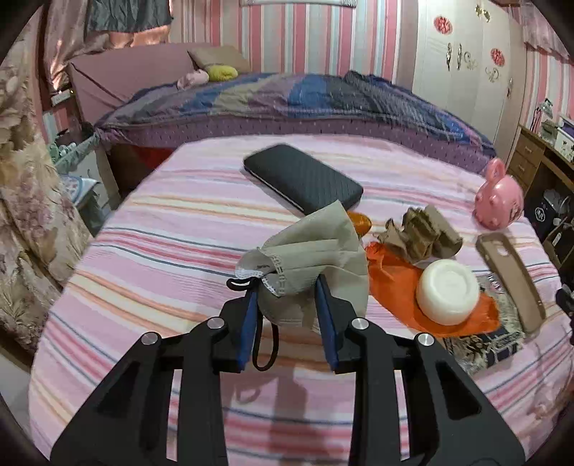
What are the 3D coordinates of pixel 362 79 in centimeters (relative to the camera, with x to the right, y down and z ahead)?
(73.4, -144.0, 170.9)

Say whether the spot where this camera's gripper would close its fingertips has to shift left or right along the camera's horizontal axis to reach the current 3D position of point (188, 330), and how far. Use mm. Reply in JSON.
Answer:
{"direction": "left", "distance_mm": 73}

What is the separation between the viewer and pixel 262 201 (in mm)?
250

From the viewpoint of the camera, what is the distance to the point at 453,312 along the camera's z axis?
12.5 centimetres

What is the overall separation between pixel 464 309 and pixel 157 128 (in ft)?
3.677

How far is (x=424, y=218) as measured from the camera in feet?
0.577

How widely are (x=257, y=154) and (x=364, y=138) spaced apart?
196mm

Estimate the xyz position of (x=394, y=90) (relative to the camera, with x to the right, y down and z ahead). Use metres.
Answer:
(0.832, -1.065, 1.318)

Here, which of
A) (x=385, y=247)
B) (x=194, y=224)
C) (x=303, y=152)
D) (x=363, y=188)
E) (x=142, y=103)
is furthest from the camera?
(x=142, y=103)

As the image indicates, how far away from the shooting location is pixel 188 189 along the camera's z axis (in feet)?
0.878

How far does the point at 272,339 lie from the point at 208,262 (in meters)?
0.089

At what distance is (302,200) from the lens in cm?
24.0

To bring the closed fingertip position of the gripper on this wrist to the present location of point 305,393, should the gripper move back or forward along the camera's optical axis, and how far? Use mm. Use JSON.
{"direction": "back", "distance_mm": 18}

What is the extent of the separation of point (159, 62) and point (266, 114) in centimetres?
151.2

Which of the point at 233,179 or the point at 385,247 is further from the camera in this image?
the point at 233,179

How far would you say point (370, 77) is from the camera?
77.38 inches

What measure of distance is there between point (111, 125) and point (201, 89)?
549 millimetres

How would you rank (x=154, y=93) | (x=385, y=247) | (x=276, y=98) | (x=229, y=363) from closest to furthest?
(x=229, y=363), (x=385, y=247), (x=276, y=98), (x=154, y=93)

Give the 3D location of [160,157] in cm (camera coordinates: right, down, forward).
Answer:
(-61.0, -34.2, 91.2)

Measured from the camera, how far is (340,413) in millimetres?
100

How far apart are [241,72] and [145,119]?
5.482 ft

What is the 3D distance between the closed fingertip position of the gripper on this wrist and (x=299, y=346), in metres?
0.049

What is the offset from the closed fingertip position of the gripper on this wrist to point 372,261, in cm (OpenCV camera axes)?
(7.4, -0.6, 5.0)

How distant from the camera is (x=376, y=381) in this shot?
0.156 feet

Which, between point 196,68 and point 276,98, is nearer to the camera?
point 276,98

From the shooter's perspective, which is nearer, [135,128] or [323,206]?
[323,206]

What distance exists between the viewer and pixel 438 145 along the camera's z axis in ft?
2.172
